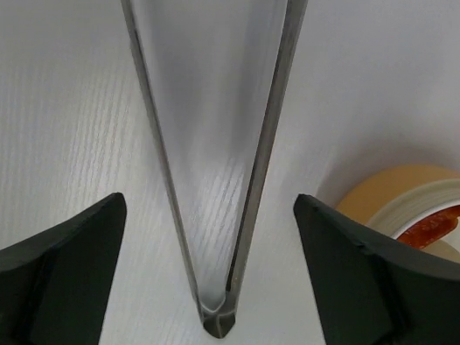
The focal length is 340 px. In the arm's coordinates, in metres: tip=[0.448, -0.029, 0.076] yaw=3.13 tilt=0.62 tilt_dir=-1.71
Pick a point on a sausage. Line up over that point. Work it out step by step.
Sausage: at (435, 226)
Where the gripper would land: (204, 166)
Offset right in the image: about 0.122 m
Offset up in the image: about -0.023 m
Image right, in the arm's axes = (cos(yaw), sin(yaw)) = (cos(3.13), sin(3.13)) = (-1.000, 0.012)
Image up, in the arm's axes = (-sin(yaw), cos(yaw)) = (-0.012, -1.000)
Move = offset right * image right + offset up * image up = 0.122 * (-1.000, 0.012) + (-0.023) * (-0.012, -1.000) = (-0.122, 0.024) m
Goal = tip + move = (0.448, -0.029) + (-0.122, 0.024) = (0.326, -0.005) m
Distance to move = sqrt((-0.122)^2 + 0.024^2) = 0.124 m
Lined up already (within 0.02 m)? 0.124 >= 0.02, so no
